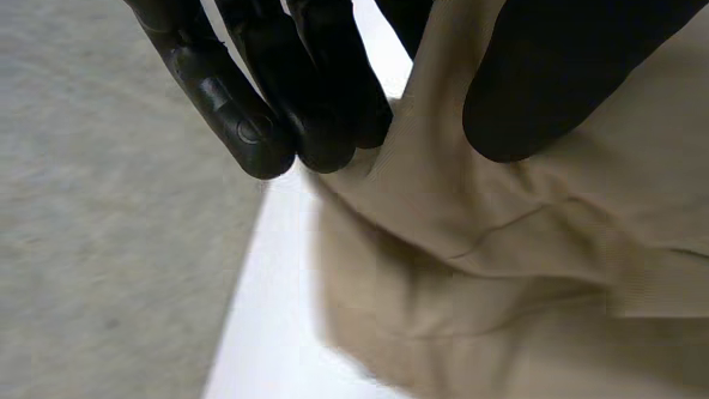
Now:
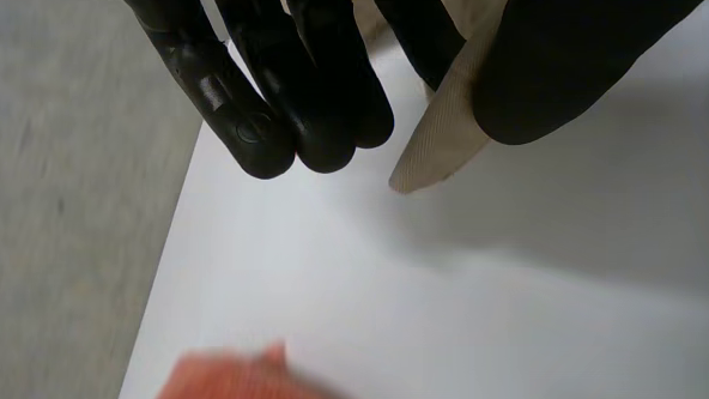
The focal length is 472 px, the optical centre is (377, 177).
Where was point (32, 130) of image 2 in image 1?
[90, 245]
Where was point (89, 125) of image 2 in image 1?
[144, 238]
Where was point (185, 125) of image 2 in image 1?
[236, 235]
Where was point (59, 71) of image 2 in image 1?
[119, 186]
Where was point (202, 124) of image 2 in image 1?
[254, 231]
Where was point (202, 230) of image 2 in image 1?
[258, 347]
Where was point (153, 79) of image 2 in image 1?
[208, 189]
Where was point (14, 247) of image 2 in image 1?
[62, 371]
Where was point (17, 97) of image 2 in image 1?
[78, 213]
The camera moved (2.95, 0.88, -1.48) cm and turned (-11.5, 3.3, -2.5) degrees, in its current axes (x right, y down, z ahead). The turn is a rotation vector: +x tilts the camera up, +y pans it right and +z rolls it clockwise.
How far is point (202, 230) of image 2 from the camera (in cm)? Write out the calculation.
In image 1: (258, 347)
Lens distortion: small
Without the rotation = (258, 347) rotated by (11.5, -3.3, 2.5) degrees = (230, 242)
Shift in x = 230 − 202 = 28 px
Pixels from centre = 230 − 377 = -147 px
Depth = (focal length × move right − pixels from centre × move ahead) ÷ shift = (472 × 2.95 − (-147) × (-1.48)) ÷ 28 = (1392.4 − 217.56) ÷ 28 = 1174.84 ÷ 28 = 42.0 cm
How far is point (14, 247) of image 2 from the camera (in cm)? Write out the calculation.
In image 1: (62, 371)
Lens distortion: small
Without the rotation = (62, 371) rotated by (11.5, -3.3, 2.5) degrees = (35, 259)
Shift in x = 35 − 14 = 21 px
Pixels from centre = 35 − 377 = -342 px
Depth = (focal length × move right − pixels from centre × move ahead) ÷ shift = (472 × 2.95 − (-342) × (-1.48)) ÷ 21 = (1392.4 − 506.16) ÷ 21 = 886.24 ÷ 21 = 42.2 cm
